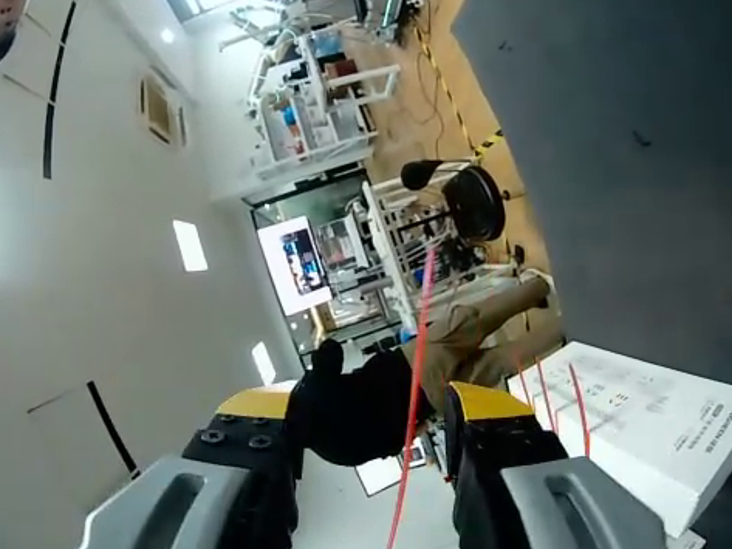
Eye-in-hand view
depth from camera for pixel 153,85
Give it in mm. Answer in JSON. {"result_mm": 2793}
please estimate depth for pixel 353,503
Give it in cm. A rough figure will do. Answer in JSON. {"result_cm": 302}
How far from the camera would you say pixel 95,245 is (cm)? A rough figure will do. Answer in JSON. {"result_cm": 170}
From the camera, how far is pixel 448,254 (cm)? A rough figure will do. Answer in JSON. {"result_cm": 287}
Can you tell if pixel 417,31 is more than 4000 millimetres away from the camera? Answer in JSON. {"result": false}
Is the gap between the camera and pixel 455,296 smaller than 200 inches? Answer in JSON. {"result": true}
